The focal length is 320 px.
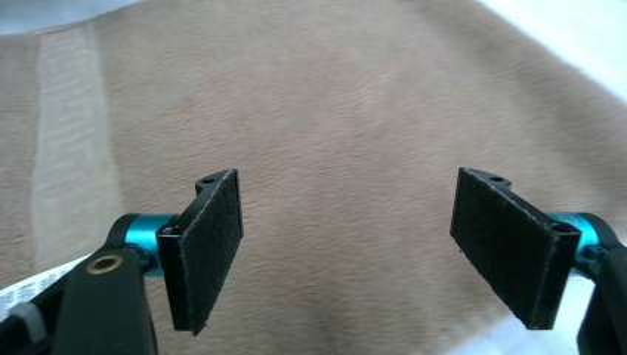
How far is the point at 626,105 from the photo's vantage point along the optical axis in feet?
0.659

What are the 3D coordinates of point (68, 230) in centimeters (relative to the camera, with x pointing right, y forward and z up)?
(-13.3, 17.3, -2.9)

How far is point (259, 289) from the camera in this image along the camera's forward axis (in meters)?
0.150

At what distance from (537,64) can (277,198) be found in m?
0.208

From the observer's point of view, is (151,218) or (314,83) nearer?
(151,218)

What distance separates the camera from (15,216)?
18.0 centimetres

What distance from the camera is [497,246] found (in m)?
0.082

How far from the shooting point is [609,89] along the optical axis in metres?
0.210

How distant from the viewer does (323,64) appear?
9.44 inches

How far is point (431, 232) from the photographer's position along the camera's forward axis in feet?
0.527

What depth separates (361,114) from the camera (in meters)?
0.209

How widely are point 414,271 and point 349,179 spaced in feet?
0.194

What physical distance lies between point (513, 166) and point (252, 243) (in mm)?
150

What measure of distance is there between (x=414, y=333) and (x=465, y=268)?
0.129 feet

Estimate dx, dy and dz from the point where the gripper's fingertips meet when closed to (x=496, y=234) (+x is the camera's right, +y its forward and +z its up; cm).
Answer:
(3.9, -3.0, -0.8)

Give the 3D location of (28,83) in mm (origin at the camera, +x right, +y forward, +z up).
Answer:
(-220, 247, 72)

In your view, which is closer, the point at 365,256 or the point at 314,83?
the point at 365,256

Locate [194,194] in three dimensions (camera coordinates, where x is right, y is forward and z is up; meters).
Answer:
(-0.067, 0.181, -0.010)

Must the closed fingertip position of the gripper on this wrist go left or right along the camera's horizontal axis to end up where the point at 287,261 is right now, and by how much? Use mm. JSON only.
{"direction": "left", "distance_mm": 21}

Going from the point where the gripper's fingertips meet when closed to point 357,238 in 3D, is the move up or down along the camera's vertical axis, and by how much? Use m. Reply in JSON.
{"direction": "down", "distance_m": 0.024}

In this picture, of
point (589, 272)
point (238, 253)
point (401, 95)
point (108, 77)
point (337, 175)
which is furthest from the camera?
point (108, 77)

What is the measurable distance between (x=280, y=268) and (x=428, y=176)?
0.311ft

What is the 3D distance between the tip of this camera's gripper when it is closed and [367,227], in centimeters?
5.8

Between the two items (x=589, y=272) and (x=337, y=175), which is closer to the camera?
(x=589, y=272)

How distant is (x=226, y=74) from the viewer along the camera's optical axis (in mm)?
239

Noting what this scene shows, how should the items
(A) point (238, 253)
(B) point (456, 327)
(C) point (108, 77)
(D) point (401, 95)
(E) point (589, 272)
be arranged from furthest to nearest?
(C) point (108, 77) → (D) point (401, 95) → (A) point (238, 253) → (B) point (456, 327) → (E) point (589, 272)

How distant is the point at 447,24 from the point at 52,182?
0.302 m
